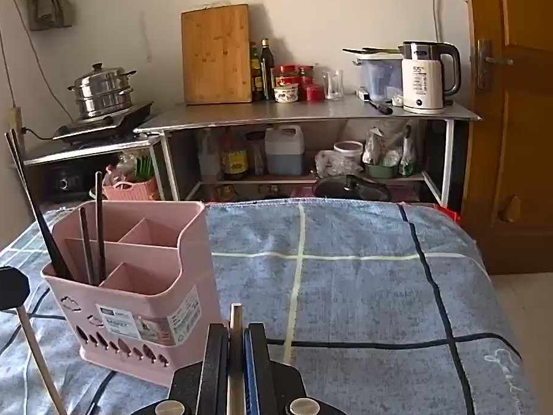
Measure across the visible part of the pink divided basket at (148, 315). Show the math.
Real span: about 17.2 cm
Opposite edges: (118, 202), (144, 379)
Apparent span = sqrt((144 - 118)^2 + (379 - 202)^2) = 179 px
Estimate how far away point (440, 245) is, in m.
0.44
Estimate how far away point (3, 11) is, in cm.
116.7
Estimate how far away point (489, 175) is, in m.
1.14
